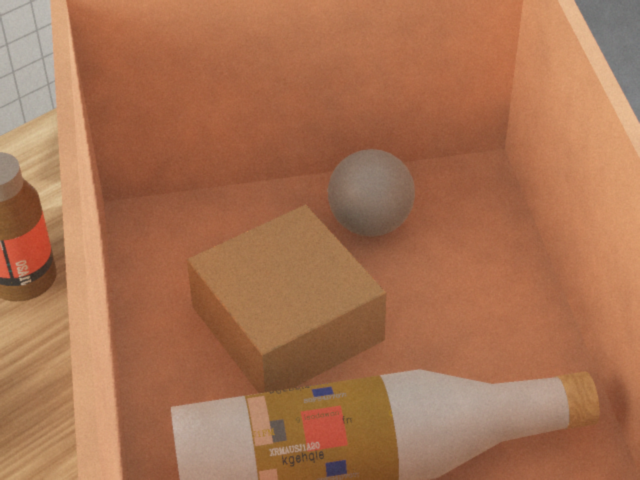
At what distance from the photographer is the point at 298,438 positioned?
26.51 inches

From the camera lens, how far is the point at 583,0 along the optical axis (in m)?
2.267

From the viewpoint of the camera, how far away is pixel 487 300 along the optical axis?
81.2 cm

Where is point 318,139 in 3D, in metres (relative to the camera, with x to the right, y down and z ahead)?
(-0.001, -0.068, 0.871)

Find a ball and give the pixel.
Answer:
(371, 192)

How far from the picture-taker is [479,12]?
2.682 ft

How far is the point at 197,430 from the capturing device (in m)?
0.673

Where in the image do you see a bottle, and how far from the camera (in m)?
(372, 426), 0.678 m

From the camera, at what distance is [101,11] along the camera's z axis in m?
0.766

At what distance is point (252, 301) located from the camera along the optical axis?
2.470ft

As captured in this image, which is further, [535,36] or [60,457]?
[535,36]

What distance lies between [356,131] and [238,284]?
165mm

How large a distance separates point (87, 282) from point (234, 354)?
7.13 inches

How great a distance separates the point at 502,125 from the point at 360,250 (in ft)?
0.462

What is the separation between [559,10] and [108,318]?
31.6cm

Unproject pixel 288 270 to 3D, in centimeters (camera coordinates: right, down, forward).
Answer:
(-1.9, 1.8, 76.9)

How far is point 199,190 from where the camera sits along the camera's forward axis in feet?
2.898

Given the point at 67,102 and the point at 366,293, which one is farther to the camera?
the point at 366,293

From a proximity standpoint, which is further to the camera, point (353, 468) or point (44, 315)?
point (44, 315)
